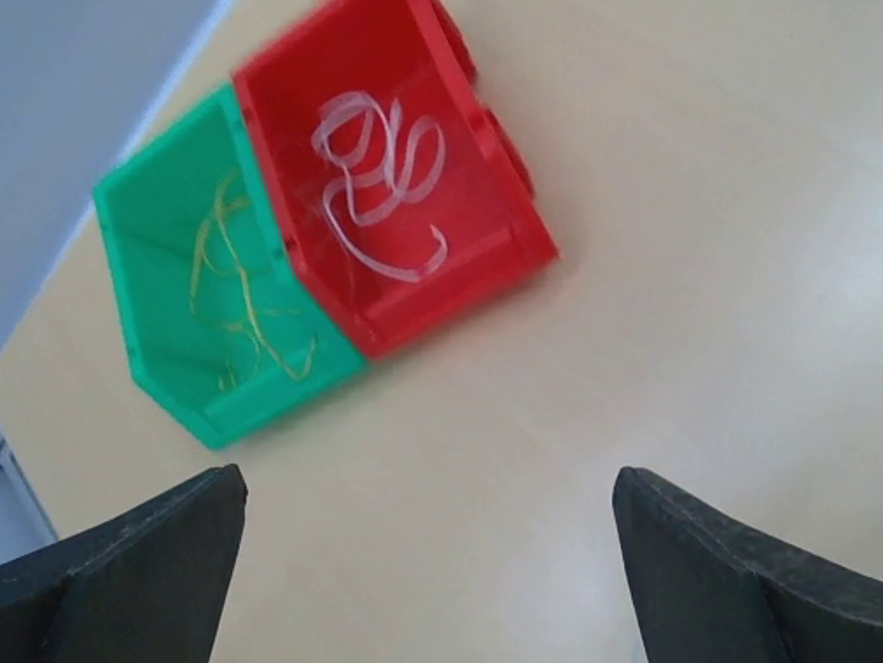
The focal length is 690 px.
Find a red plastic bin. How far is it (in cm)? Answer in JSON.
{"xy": [350, 49], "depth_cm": 39.1}
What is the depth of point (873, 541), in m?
0.29
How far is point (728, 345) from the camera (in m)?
0.33
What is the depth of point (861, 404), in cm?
29.9
